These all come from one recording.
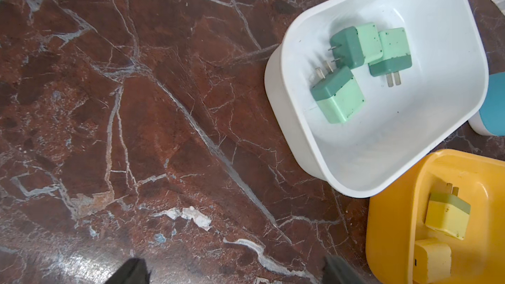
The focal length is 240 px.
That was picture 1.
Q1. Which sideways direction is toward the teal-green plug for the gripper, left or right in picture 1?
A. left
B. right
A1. B

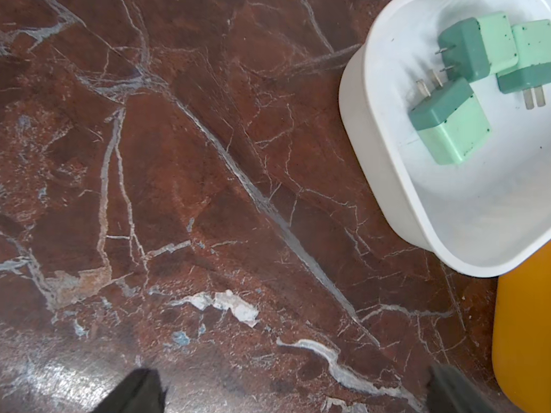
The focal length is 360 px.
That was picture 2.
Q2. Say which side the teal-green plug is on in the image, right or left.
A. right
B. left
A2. A

